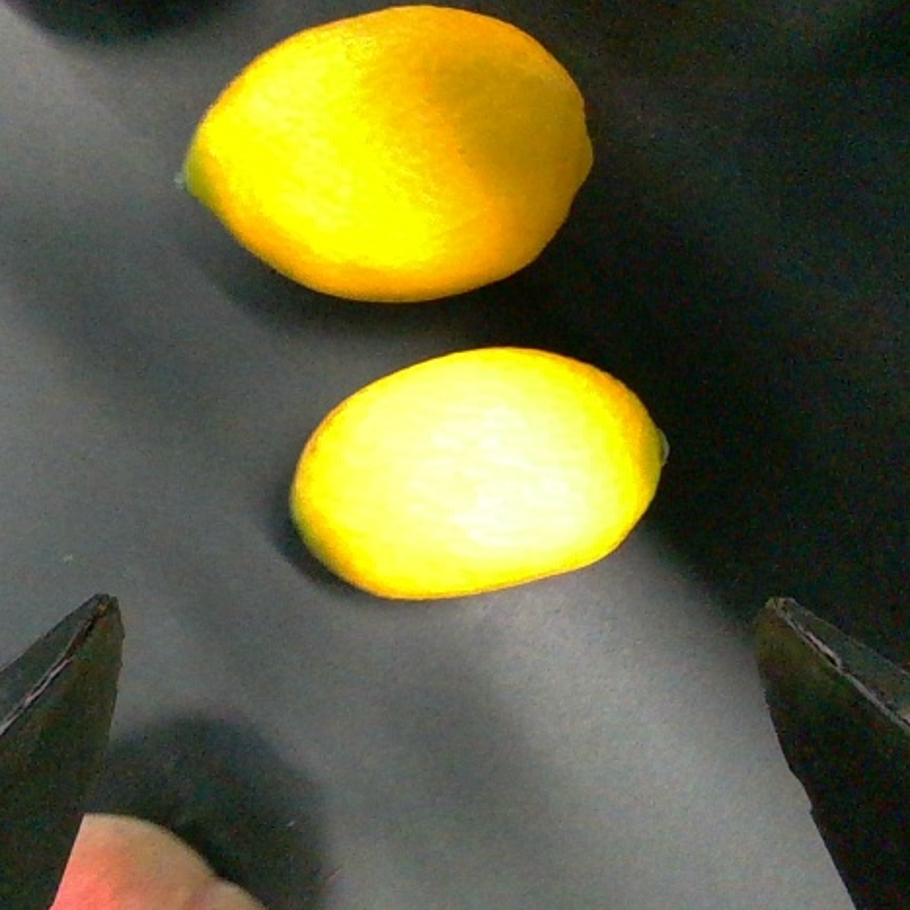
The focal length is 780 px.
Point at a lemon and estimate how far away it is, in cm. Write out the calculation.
Position in the image: (400, 154)
Edges: (280, 272), (521, 31)
Size in the image = √((521 − 280)² + (272 − 31)²) = 341 px
Real size ≈ 7.2 cm
Distance = focal length × real size ÷ size in the image = 780 × 7.2 ÷ 341 = 16.5 cm
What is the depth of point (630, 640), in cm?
19.0
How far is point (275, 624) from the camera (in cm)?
18.9
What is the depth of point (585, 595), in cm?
19.2
